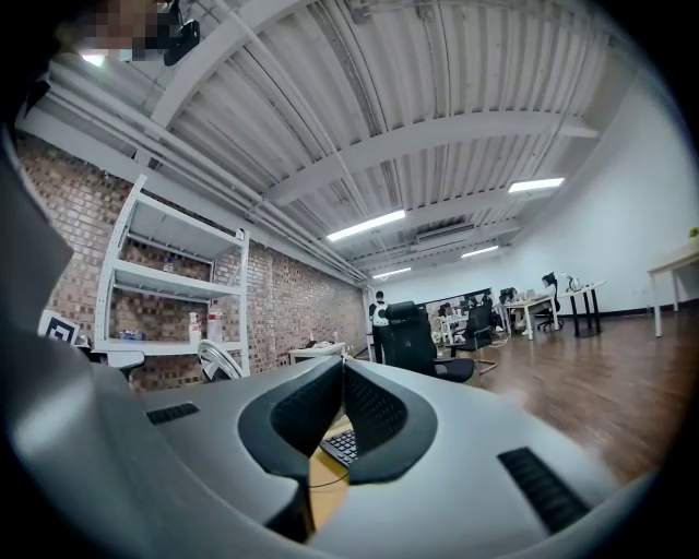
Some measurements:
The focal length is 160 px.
[request] Hey, which is nearer the camera, the surface at 354,134 or the surface at 324,265?
[reply] the surface at 354,134
[request] Hey, which is nearer the camera, the surface at 447,284 or the surface at 326,168?
[reply] the surface at 326,168
[request] Hey, which is nearer the camera, the surface at 273,181 or the surface at 282,343?
[reply] the surface at 273,181
[request] how about the surface at 480,271, is it farther than 2 meters from the camera
[reply] yes
[request] So how far is the surface at 447,284 from the surface at 324,265?
[reply] approx. 3.33 meters
